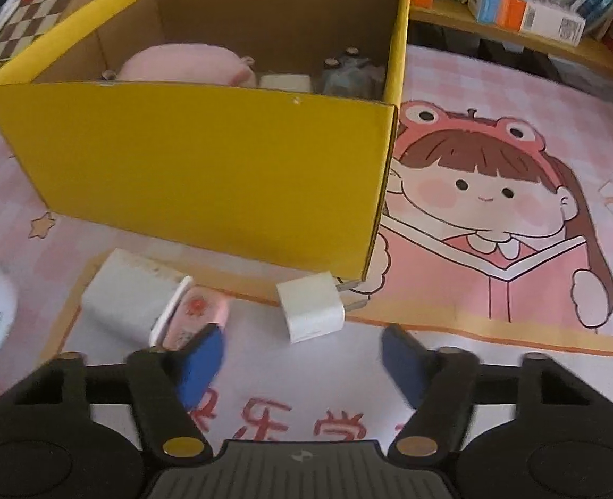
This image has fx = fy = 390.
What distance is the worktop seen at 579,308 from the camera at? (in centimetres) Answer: About 21.1 cm from the camera.
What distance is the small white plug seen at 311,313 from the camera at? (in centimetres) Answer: About 18.8 cm from the camera.
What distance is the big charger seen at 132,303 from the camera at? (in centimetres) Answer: About 18.9 cm from the camera.
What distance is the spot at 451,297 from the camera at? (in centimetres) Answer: About 21.9 cm from the camera.
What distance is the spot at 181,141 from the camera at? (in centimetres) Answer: About 16.4 cm from the camera.
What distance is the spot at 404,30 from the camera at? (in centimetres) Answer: About 17.1 cm from the camera.
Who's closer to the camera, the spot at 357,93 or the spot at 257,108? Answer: The spot at 257,108, I think.
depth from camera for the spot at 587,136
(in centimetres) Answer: I'd say 31.6 cm.
